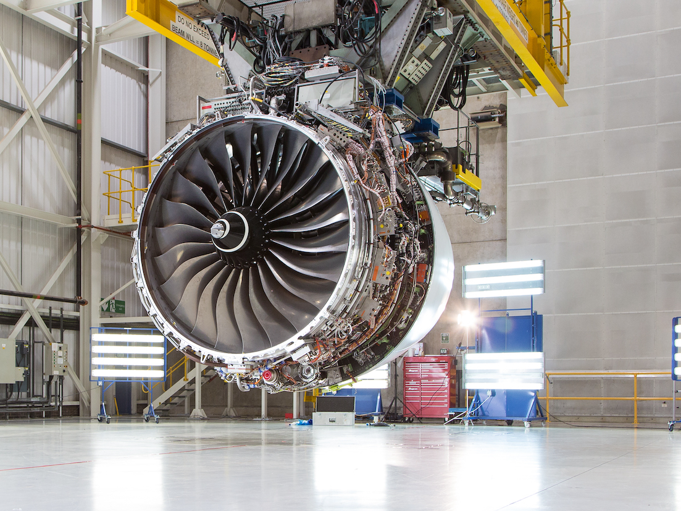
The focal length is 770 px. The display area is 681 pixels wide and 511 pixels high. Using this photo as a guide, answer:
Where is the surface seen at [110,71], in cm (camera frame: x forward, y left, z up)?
(2309, 696, 556)

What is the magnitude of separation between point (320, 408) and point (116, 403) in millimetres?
8547

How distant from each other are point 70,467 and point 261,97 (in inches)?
142

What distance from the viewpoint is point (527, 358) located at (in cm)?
1664

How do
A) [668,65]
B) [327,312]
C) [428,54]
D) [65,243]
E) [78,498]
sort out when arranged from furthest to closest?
[65,243], [668,65], [428,54], [327,312], [78,498]

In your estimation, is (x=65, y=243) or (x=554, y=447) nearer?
(x=554, y=447)

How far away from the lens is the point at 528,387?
16.4m

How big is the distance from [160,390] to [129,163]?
7119 mm

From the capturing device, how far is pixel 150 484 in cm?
531

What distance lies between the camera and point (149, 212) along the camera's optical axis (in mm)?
6759

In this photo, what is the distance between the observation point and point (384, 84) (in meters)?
7.61

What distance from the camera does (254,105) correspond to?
6617 millimetres

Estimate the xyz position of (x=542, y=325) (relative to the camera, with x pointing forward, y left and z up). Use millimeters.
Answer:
(18182, -4694, -1639)

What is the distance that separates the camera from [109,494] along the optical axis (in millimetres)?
4736

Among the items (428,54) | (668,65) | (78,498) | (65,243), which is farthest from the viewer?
(65,243)

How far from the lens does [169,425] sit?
16.2 metres

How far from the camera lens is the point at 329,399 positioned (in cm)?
1692

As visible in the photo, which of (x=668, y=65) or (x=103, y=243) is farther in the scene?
(x=103, y=243)

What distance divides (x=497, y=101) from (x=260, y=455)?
14.2m

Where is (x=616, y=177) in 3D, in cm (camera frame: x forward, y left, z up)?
(1828, -643, 183)

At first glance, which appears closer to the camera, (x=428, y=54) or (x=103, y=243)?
(x=428, y=54)

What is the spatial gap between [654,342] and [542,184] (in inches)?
175

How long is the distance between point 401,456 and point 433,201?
265cm
